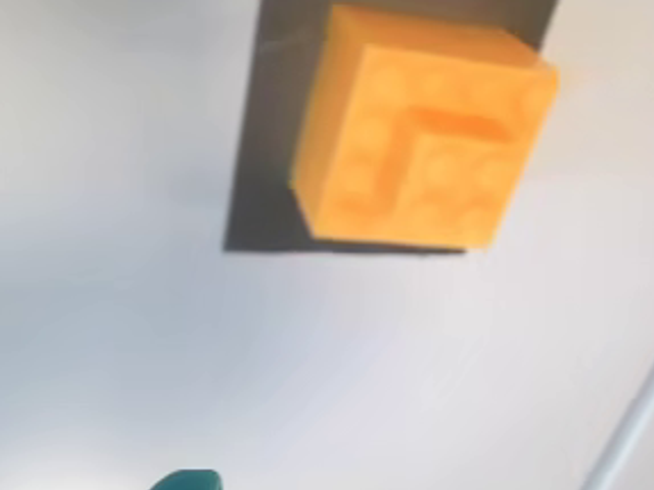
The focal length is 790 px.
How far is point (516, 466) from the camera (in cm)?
20.3
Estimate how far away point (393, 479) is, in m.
0.20
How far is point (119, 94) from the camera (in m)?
0.12
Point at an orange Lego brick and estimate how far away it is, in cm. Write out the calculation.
Position in the image: (424, 117)
Endpoints: (406, 244), (441, 21)
Apparent size = √((441 − 406)² + (244 − 21)²) = 226 px
Physical size ≈ 3.4 cm
Depth = focal length × physical size ÷ apparent size = 790 × 3.4 ÷ 226 = 11.9 cm
